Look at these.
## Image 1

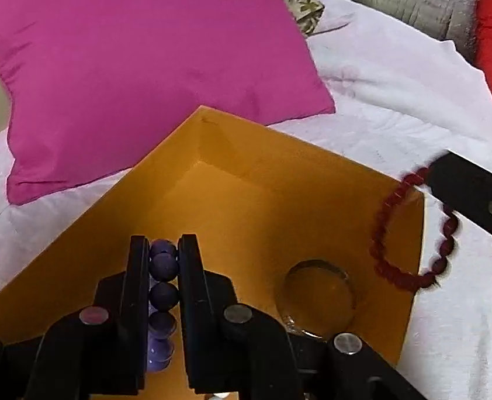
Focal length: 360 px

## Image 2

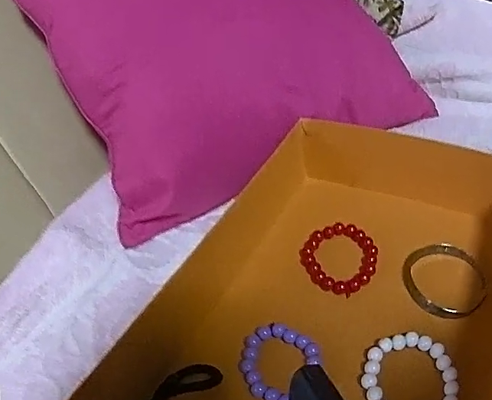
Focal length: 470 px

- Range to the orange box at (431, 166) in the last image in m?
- approx. 0.360 meters
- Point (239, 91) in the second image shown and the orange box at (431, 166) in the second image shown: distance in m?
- approx. 0.168 meters
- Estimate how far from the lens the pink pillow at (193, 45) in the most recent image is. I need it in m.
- approx. 0.381 meters
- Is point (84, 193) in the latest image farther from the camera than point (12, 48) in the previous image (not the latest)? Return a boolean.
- true
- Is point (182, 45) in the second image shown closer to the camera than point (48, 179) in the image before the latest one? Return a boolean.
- false
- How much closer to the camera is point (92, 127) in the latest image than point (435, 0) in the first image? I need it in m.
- 0.357 meters
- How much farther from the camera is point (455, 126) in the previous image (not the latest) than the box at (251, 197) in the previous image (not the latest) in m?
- approx. 0.186 meters
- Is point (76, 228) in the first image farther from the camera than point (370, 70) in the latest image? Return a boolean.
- false
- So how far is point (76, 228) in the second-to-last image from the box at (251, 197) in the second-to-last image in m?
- approx. 0.156 meters
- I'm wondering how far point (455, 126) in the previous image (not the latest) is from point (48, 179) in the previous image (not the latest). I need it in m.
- approx. 0.559 meters
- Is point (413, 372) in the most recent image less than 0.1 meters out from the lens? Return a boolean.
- false
